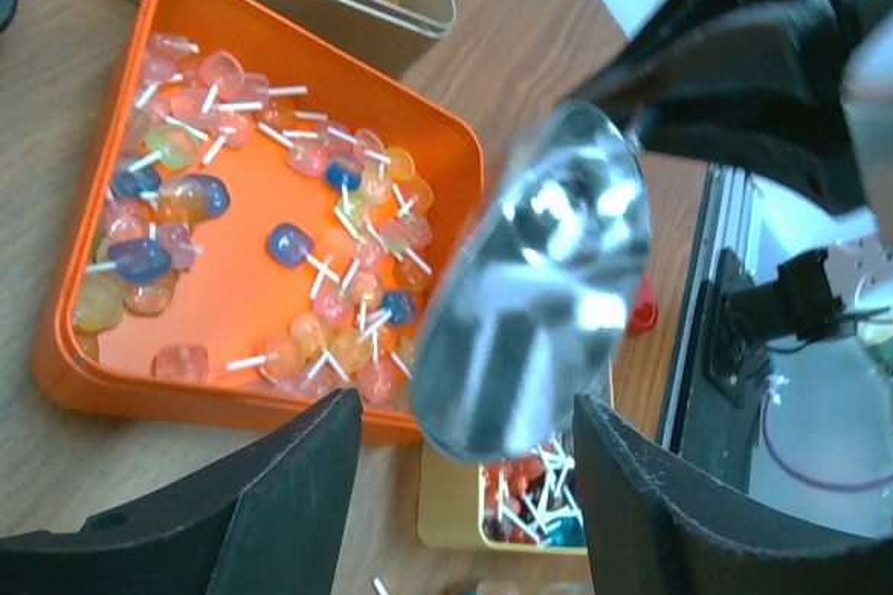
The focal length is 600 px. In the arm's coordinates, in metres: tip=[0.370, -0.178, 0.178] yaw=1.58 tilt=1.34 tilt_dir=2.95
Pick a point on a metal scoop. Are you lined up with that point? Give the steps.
Metal scoop: at (527, 313)
Where the gripper would land if it went straight down: (465, 402)
Offset right in the picture ~ 0.010 m
Offset up in the picture ~ 0.023 m
Picture right, in the arm's axes = (cos(yaw), sin(yaw)) = (cos(1.58), sin(1.58)) = (-0.009, 1.000)
Picture up, in the arm's axes = (-sin(yaw), cos(yaw)) = (-1.000, -0.009)
Move = offset right * picture right + offset up * picture up = 0.010 * (-0.009, 1.000) + 0.023 * (-1.000, -0.009) = (-0.023, 0.010) m
Goal = tip + move = (0.370, -0.178) + (-0.023, 0.010) = (0.347, -0.168) m
Length of the move = sqrt((-0.023)**2 + 0.010**2) = 0.025 m
Lined up (within 0.02 m)? 0.025 >= 0.02, so no
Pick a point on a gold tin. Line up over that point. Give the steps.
Gold tin: at (382, 32)
Where the gripper would land if it went straight down: (465, 402)
Offset right in the picture ~ 0.028 m, after correcting for the viewing angle (in raw pixels, the point is left of the landing spot)
Offset up in the picture ~ 0.256 m
Picture right, in the arm's axes = (cos(yaw), sin(yaw)) = (cos(1.58), sin(1.58)) = (-0.009, 1.000)
Picture up, in the arm's axes = (-sin(yaw), cos(yaw)) = (-1.000, -0.009)
Move = offset right * picture right + offset up * picture up = 0.028 * (-0.009, 1.000) + 0.256 * (-1.000, -0.009) = (-0.256, 0.026) m
Goal = tip + move = (0.370, -0.178) + (-0.256, 0.026) = (0.114, -0.152) m
Length of the move = sqrt((-0.256)**2 + 0.026**2) = 0.257 m
Lined up already (within 0.02 m)? 0.257 >= 0.02, so no
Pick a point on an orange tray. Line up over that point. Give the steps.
Orange tray: at (238, 299)
Where the gripper would land if it went straight down: (465, 402)
Offset right in the picture ~ -0.011 m
Offset up in the picture ~ 0.080 m
Picture right, in the arm's axes = (cos(yaw), sin(yaw)) = (cos(1.58), sin(1.58)) = (-0.009, 1.000)
Picture up, in the arm's axes = (-sin(yaw), cos(yaw)) = (-1.000, -0.009)
Move = offset right * picture right + offset up * picture up = -0.011 * (-0.009, 1.000) + 0.080 * (-1.000, -0.009) = (-0.080, -0.012) m
Goal = tip + move = (0.370, -0.178) + (-0.080, -0.012) = (0.290, -0.190) m
Length of the move = sqrt((-0.080)**2 + (-0.012)**2) = 0.081 m
Lined up already (within 0.02 m)? 0.081 >= 0.02, so no
